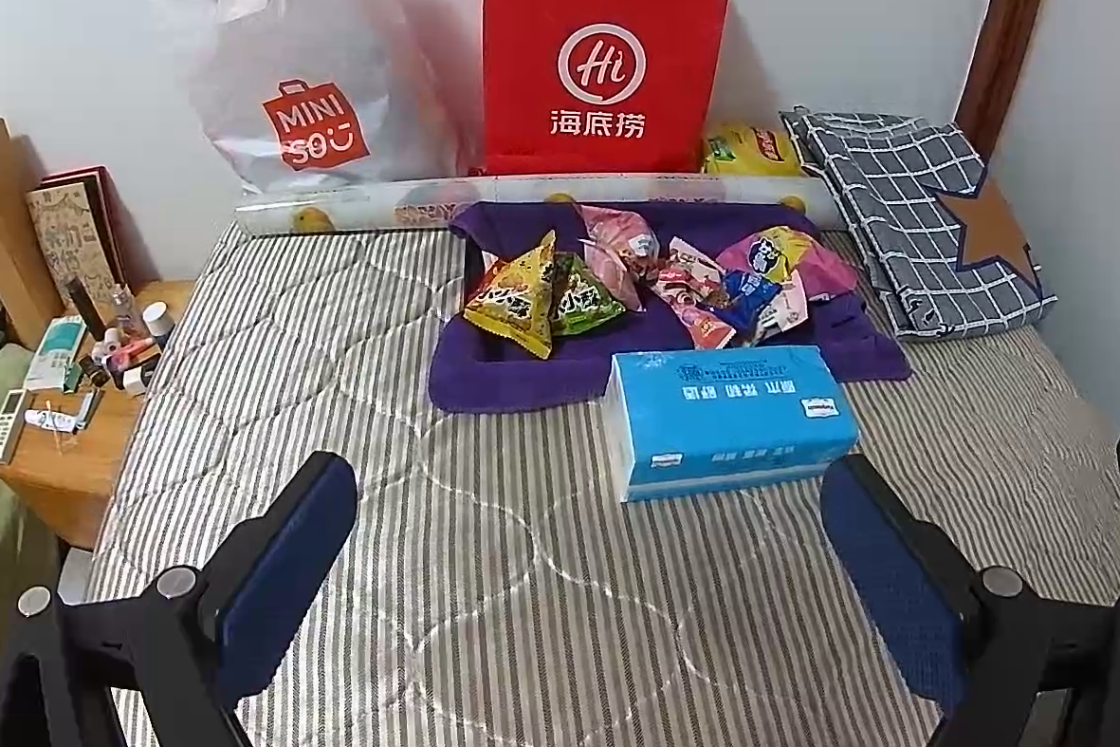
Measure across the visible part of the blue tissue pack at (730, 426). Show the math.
Actual span ~ 9.2 cm
Edges: (722, 351), (738, 488)
Span in pixels = sqrt((738 - 722)**2 + (488 - 351)**2) = 138 px
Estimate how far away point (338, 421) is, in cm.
38.7
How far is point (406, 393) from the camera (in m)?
0.41
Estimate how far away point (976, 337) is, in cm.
51.2
